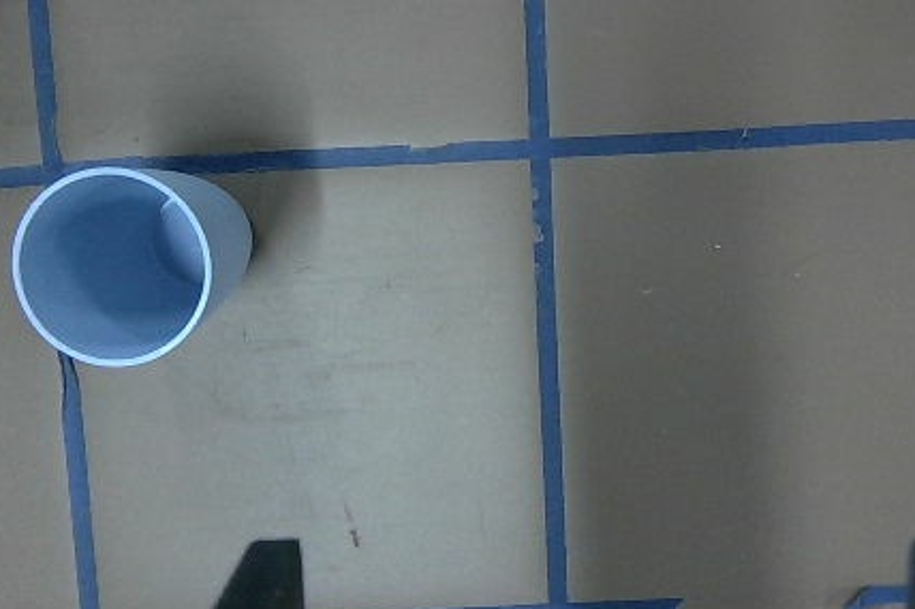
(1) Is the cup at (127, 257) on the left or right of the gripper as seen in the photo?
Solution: left
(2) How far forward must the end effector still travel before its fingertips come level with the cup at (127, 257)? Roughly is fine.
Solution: approx. 31 centimetres
